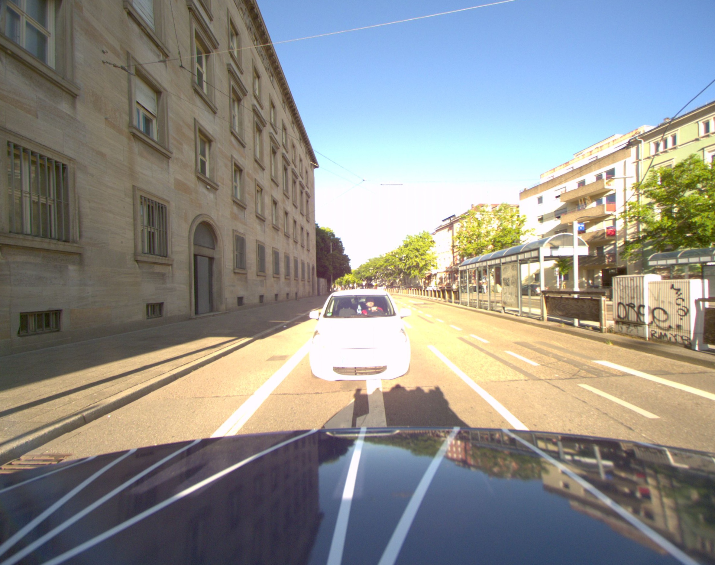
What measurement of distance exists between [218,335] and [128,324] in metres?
2.58

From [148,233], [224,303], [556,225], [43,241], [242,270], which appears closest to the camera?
[43,241]

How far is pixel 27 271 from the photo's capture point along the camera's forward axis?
6.27 metres

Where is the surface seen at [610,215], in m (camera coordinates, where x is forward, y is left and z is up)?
(30.24, -28.26, 7.47)

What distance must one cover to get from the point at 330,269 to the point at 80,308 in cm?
4549

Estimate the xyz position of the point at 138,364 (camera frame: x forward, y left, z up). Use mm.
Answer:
(5889, 4632, -1746)

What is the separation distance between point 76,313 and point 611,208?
138 feet

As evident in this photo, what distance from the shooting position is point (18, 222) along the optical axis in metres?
6.37

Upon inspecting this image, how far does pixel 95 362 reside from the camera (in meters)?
5.99

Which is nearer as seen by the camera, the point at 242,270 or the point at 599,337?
the point at 599,337

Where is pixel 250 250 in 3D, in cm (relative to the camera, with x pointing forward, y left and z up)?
(1811, 696, 207)

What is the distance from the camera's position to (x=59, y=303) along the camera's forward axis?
6.87 metres

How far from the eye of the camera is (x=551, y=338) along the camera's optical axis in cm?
767

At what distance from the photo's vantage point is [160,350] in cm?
715

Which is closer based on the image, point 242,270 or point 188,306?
point 188,306

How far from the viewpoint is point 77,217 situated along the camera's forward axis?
7.37 metres

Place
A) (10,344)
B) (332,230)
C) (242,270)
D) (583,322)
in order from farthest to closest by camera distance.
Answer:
(332,230) → (242,270) → (583,322) → (10,344)

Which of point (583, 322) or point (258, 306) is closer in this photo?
point (583, 322)

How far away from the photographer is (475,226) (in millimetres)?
41035

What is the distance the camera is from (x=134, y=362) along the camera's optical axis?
239 inches

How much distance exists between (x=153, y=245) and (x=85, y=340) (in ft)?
13.5

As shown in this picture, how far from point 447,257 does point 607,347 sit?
61.0 m

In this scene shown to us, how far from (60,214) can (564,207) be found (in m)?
45.4
